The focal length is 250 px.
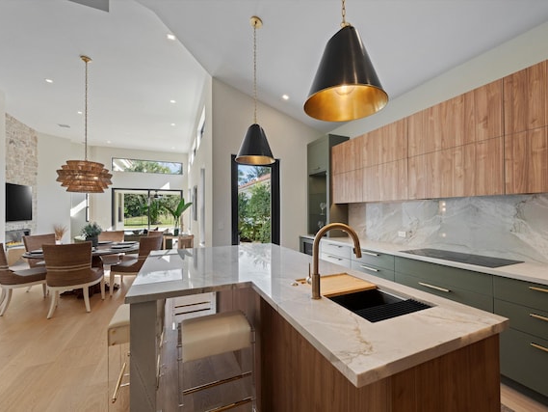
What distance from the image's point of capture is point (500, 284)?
5.67 ft

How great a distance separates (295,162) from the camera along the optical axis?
4564 millimetres

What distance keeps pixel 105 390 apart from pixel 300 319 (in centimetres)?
192

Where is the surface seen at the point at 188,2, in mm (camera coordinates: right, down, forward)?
(-895, -2142, 2714)

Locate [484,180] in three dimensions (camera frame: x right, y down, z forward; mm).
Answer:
(1785, -210, 2046)

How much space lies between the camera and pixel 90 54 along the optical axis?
4023 mm

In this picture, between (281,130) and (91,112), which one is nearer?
(281,130)

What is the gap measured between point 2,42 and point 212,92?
3.04m

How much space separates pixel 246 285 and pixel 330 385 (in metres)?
0.66

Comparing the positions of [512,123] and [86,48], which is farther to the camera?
[86,48]

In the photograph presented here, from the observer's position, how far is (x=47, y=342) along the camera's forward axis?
268 centimetres

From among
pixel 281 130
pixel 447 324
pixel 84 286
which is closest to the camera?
pixel 447 324

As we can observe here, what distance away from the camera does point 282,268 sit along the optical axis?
177 centimetres

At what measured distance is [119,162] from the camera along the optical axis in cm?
955

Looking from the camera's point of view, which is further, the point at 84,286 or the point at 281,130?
the point at 281,130

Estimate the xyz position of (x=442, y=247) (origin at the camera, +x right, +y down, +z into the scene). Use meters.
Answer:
(1.88, 0.46, 2.71)

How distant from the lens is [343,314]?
100 centimetres

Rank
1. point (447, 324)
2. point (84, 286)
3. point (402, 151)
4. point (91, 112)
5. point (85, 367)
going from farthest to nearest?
point (91, 112)
point (84, 286)
point (402, 151)
point (85, 367)
point (447, 324)

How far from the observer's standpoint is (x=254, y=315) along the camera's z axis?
180 cm

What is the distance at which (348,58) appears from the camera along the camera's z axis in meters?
1.07

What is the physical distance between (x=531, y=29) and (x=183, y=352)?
345 centimetres

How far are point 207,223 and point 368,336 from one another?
3.93 metres

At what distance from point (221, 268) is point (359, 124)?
10.6 feet
